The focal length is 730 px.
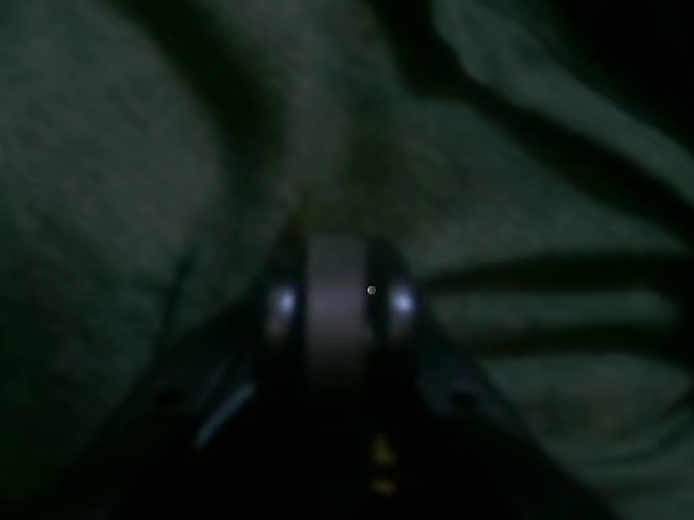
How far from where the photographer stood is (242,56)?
120 millimetres

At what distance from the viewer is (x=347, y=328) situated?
9.6 centimetres

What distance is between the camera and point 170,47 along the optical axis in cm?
11.8

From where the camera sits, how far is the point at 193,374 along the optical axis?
86 mm

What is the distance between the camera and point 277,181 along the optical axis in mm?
119

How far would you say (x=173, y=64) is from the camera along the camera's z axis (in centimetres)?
11.8

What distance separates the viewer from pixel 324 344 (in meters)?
0.095

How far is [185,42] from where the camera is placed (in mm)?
119
